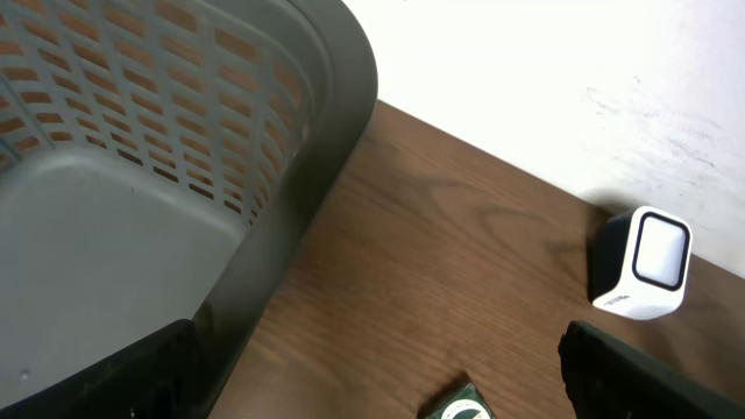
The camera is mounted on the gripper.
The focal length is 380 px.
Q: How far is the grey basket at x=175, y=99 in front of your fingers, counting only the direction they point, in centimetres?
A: 18.4
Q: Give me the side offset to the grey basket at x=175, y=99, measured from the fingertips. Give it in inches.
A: left by 5.2
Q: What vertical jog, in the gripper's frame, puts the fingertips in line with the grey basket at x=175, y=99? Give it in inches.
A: up by 1.1
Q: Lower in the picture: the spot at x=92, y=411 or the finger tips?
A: the spot at x=92, y=411
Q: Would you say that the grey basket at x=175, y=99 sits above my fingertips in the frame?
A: yes
